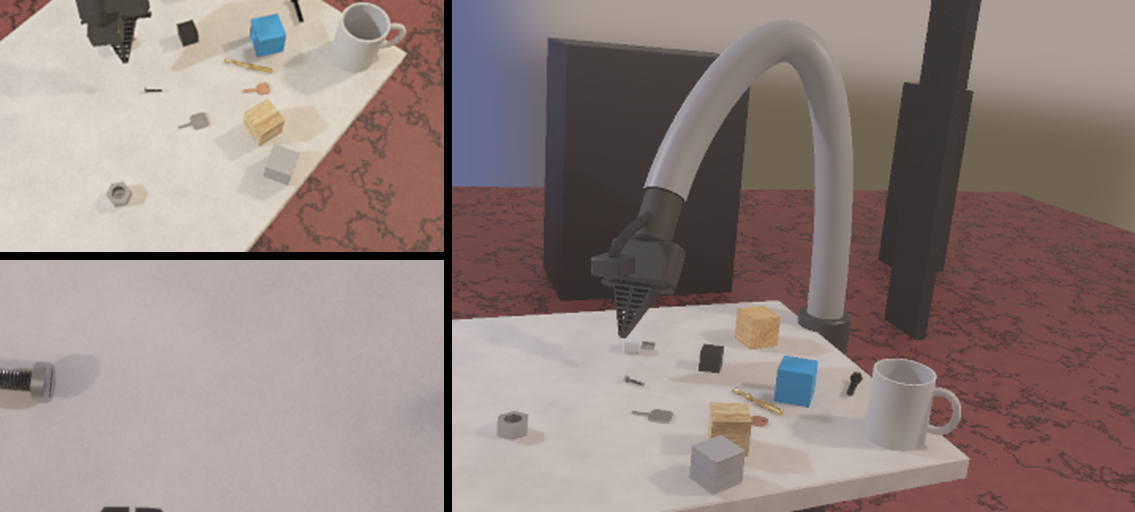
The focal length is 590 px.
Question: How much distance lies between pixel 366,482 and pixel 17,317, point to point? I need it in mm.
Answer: around 89 mm

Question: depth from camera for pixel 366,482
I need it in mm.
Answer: around 138 mm

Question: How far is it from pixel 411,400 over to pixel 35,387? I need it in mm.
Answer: around 84 mm

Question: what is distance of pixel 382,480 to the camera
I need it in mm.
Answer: around 139 mm

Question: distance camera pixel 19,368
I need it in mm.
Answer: around 137 mm

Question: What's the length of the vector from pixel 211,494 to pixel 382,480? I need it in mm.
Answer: around 38 mm

